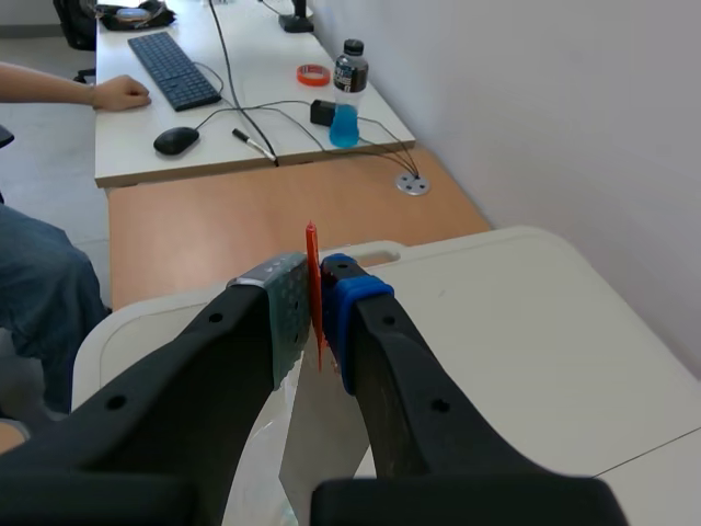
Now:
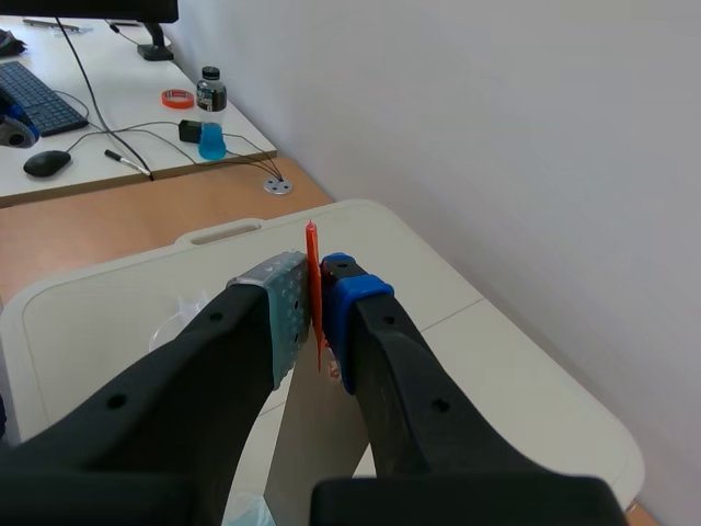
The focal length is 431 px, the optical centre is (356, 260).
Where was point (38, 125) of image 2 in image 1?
[174, 99]
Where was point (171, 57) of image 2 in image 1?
[311, 29]
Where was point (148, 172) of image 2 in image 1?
[273, 157]
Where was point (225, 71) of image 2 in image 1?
[366, 46]
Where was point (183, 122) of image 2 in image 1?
[316, 102]
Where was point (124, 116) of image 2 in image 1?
[256, 93]
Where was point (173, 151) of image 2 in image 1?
[302, 135]
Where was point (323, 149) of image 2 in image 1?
[474, 146]
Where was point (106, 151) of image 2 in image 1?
[234, 130]
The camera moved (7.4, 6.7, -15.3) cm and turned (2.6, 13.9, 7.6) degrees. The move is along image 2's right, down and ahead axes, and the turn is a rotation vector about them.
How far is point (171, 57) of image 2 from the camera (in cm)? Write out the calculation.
Same point in image 1: (311, 29)
Lens distortion: small
Without the rotation = (311, 29) rotated by (-2.6, -13.9, -7.6) degrees = (172, 55)
Shift in y = 55 − 57 = -2 px, too small to triangulate
Depth by eye ≈ 148.0 cm
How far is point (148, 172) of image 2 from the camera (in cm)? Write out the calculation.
Same point in image 1: (273, 157)
Lens distortion: small
Without the rotation = (273, 157) rotated by (-2.6, -13.9, -7.6) degrees = (145, 190)
Shift in y = 190 − 172 = 18 px
Pixels from centre = 190 − 260 = -70 px
Depth = (focal length × move down − pixels from centre × move ahead) / shift = (431 × 6.7 − (-70) × (-15.3)) / 18 = (2887.7 − 1071) / 18 = 1816.7 / 18 = 100.9 cm
